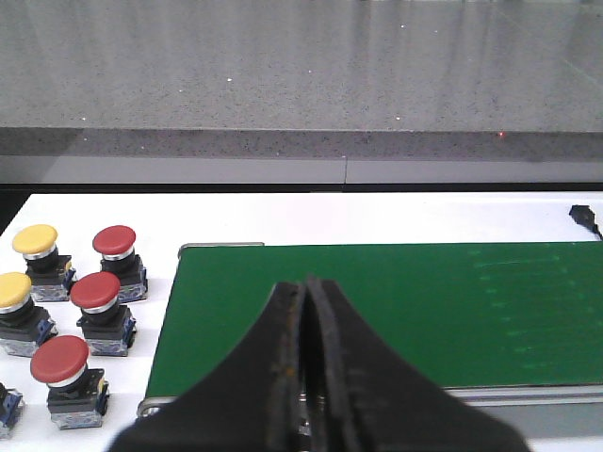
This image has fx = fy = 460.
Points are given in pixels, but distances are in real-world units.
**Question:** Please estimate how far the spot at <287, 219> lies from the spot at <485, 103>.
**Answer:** 12.4 inches

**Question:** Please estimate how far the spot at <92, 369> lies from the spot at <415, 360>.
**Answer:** 9.7 inches

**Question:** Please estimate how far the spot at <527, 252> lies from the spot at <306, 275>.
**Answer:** 8.2 inches

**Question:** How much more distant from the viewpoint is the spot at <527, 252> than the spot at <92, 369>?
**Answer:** 2.8 inches

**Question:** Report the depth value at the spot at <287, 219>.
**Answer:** 22.8 inches

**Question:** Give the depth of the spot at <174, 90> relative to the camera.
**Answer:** 25.6 inches

